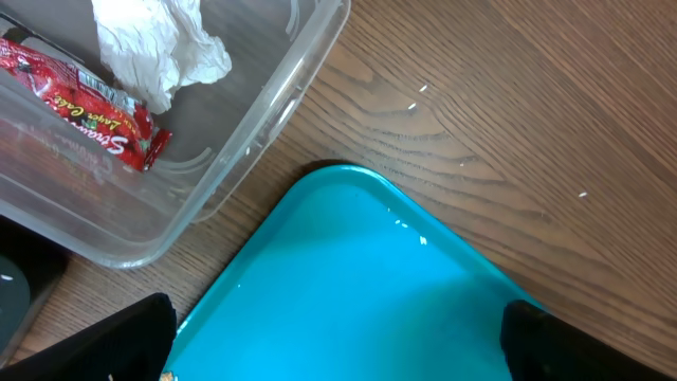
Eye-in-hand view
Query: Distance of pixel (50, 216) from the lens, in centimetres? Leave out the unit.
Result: 13.2
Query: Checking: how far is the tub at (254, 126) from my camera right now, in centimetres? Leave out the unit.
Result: 13.4
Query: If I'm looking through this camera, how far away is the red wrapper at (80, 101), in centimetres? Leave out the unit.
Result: 18.9
